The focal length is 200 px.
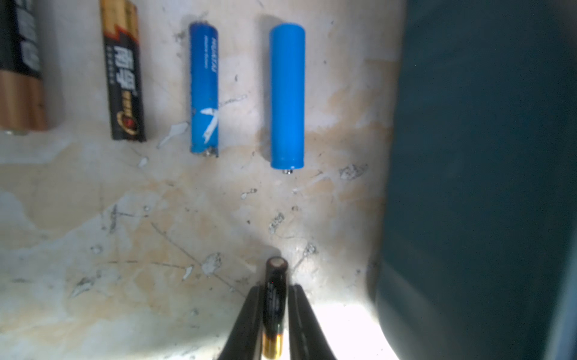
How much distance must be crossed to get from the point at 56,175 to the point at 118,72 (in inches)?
1.70

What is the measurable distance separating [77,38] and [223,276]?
0.322 feet

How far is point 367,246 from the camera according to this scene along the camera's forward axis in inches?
4.03

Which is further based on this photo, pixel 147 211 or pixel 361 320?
pixel 361 320

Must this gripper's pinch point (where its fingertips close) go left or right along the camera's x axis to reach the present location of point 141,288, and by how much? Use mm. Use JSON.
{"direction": "left", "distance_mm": 59}

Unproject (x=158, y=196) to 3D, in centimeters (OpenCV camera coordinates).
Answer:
(-4.9, 0.6, 8.0)

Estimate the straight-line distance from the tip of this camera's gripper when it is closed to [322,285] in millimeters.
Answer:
21

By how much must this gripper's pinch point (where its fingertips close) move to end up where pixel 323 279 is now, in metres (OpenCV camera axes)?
(0.020, -0.004, 0.005)

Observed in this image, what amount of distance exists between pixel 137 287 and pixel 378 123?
124 mm

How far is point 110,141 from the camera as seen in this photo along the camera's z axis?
74 mm

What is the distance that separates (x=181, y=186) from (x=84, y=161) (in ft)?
0.112

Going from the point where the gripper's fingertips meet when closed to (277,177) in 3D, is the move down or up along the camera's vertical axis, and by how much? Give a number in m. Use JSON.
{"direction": "up", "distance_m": 0.052}

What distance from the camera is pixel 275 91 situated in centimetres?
7.4

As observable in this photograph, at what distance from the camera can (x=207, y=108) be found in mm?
71

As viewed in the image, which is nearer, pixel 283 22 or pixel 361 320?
pixel 283 22

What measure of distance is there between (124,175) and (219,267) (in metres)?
0.051

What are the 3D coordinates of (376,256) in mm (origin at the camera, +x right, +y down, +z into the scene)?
(49, 37, 105)

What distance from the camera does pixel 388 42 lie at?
0.290 feet

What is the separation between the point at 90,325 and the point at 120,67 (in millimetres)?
95

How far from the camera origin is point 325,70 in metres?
0.085

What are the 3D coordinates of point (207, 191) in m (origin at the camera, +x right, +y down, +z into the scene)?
(-0.031, 0.004, 0.083)

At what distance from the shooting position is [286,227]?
92 mm

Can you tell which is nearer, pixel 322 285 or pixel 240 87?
pixel 240 87

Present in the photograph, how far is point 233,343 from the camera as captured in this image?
63mm

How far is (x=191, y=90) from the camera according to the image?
0.070 meters
